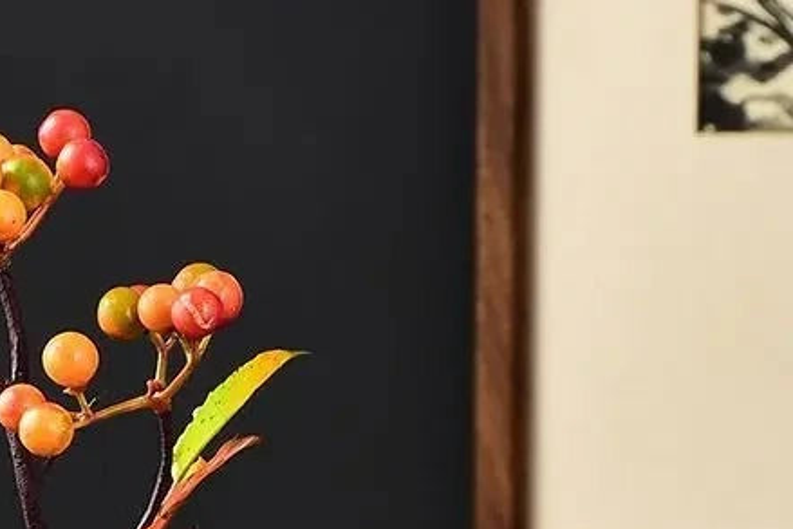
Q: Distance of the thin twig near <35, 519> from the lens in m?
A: 1.24 meters
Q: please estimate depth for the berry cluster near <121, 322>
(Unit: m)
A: 1.25 meters
